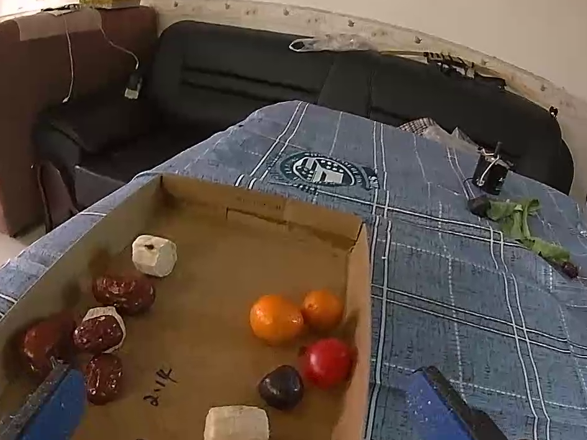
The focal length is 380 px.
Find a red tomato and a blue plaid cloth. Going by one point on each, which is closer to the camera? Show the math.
Red tomato: at (326, 360), depth ≈ 21.5 cm
Blue plaid cloth: at (564, 360), depth ≈ 25.9 cm
Depths: 21.5 < 25.9
Closer to the camera: red tomato
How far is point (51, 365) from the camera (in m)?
0.191
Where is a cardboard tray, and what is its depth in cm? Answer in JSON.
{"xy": [191, 355], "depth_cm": 23.1}
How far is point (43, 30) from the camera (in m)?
1.082
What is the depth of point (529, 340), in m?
0.280
